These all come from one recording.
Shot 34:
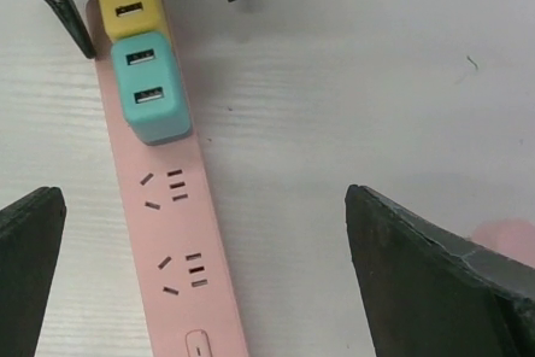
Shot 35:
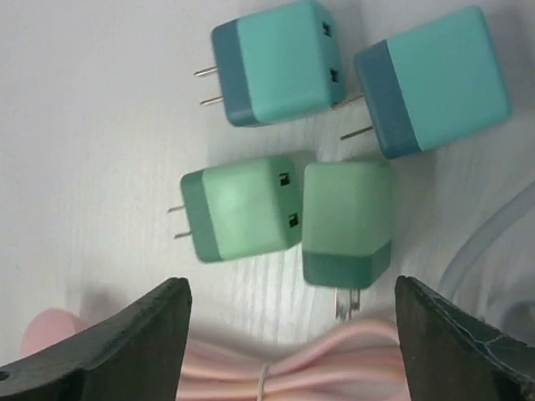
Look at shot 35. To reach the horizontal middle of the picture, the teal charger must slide left.
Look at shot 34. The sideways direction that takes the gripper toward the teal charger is left.
